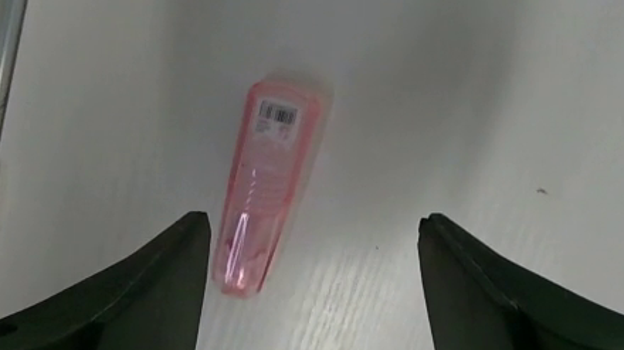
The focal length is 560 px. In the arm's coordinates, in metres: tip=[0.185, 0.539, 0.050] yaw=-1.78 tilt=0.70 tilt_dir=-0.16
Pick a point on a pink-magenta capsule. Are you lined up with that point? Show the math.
Pink-magenta capsule: pixel (285, 112)
Where the gripper would land, going straight down: (320, 166)
Gap right in the image ≈ -0.013 m
Gap up in the image ≈ 0.022 m
Image right, in the arm's axes = (cos(yaw), sin(yaw)) = (cos(-1.78), sin(-1.78)) = (-0.208, -0.978)
Image up, in the arm's axes = (-sin(yaw), cos(yaw)) = (0.978, -0.208)
Move = gap right · image right + gap up · image up = -0.013 · (-0.208, -0.978) + 0.022 · (0.978, -0.208) = (0.024, 0.008) m
Goal = tip + move = (0.185, 0.539) + (0.024, 0.008) = (0.209, 0.547) m
Length of the move = √(0.024² + 0.008²) = 0.025 m
Lined up (within 0.02 m)? 0.025 ≥ 0.02, so no
